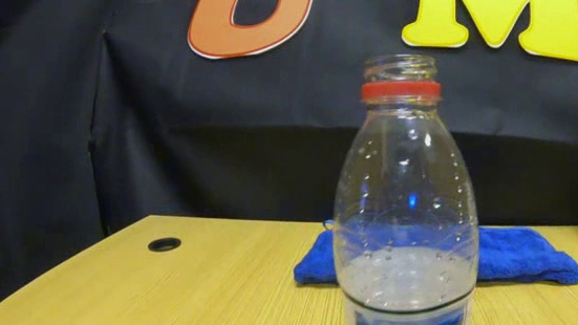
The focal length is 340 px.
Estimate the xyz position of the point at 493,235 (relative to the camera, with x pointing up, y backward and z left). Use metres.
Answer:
(-0.114, -0.396, -0.285)

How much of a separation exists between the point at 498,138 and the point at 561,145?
0.118m

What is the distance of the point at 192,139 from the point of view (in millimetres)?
623

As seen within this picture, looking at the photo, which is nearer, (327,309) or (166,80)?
(327,309)

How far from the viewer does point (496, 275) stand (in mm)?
297

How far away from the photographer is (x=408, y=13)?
47.5 centimetres

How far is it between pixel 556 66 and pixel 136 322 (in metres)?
0.689

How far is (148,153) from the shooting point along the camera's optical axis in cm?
67.8

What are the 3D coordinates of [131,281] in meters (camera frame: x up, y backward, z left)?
(-0.151, -0.372, 0.215)

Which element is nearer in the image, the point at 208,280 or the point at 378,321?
the point at 378,321

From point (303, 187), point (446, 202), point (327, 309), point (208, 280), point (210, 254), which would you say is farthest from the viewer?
point (303, 187)

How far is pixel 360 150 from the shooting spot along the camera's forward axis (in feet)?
0.390

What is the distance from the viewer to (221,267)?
408 millimetres

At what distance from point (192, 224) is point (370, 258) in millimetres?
549

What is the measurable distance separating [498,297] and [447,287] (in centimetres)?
24.7

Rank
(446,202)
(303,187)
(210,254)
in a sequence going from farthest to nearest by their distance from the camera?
(303,187) > (210,254) > (446,202)

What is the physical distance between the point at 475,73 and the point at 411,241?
1.500 feet

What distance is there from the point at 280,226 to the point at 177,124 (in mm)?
303

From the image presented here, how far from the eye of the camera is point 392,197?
106mm

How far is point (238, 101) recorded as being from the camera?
0.581m

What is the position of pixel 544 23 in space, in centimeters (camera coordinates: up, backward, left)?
(29.2, -39.4, -38.1)

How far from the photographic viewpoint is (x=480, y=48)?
0.438 meters

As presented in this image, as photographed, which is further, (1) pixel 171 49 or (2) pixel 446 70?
(1) pixel 171 49
